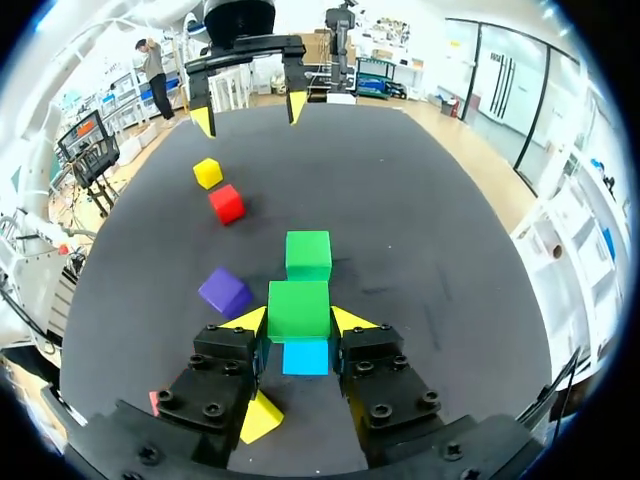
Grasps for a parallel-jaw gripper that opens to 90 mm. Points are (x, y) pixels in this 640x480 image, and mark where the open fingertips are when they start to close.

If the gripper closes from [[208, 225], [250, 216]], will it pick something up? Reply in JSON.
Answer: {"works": false, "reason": "slips"}

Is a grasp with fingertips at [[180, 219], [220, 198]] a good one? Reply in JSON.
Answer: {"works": false, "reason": "slips"}

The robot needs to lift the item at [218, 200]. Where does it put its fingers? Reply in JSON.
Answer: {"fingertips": [[209, 219], [247, 199]]}

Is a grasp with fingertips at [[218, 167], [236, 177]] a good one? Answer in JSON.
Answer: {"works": false, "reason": "slips"}

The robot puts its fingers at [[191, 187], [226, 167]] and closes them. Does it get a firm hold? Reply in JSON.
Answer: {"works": true}

